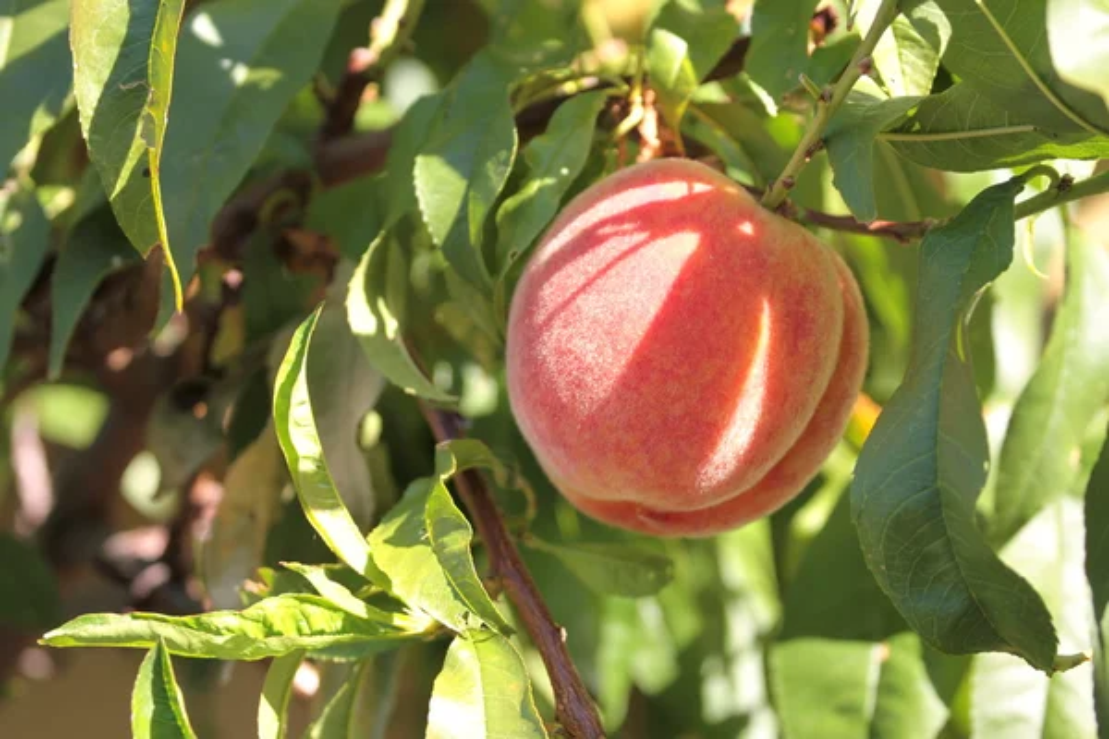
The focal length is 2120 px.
The scene depth at the green leaf @ 947,464 is 15.7 in.
The scene depth at the ripe peach @ 681,351 is 16.5 in.
The scene depth at the surface at 1085,337 is 19.9 in.
The scene depth at the surface at 231,76 is 19.1 in.
The scene depth at the surface at 749,435 is 16.8 in.
The scene depth at the surface at 496,115 is 18.4 in.
The ripe peach @ 681,351 lies at a distance from the green leaf @ 947,464 of about 2.3 in.
